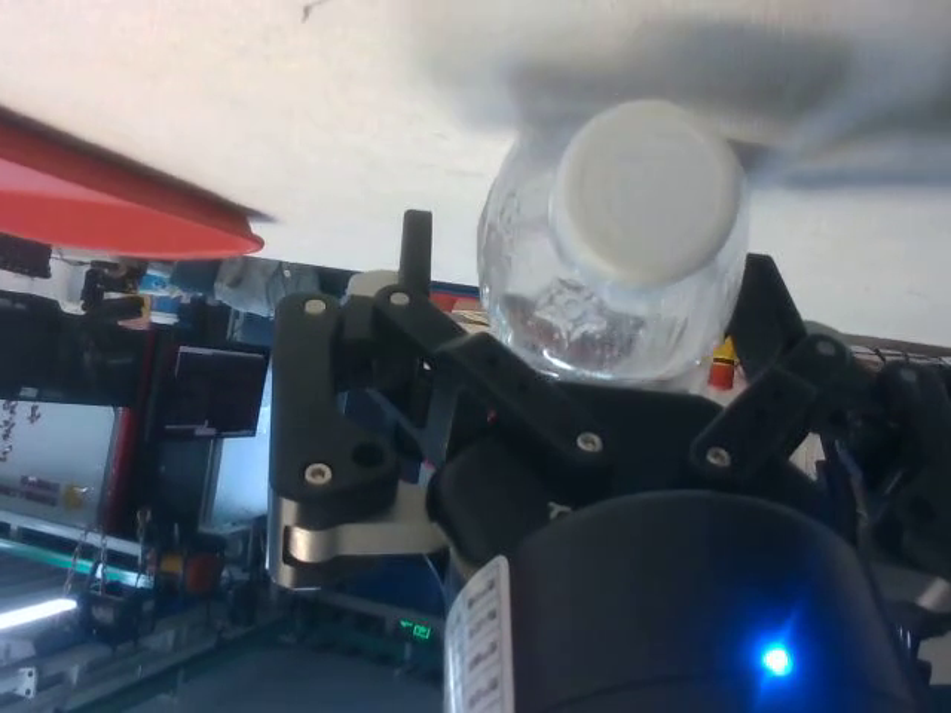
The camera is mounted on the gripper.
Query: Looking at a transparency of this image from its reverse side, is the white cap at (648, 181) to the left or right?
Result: left
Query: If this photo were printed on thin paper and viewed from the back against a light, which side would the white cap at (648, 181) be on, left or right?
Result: left
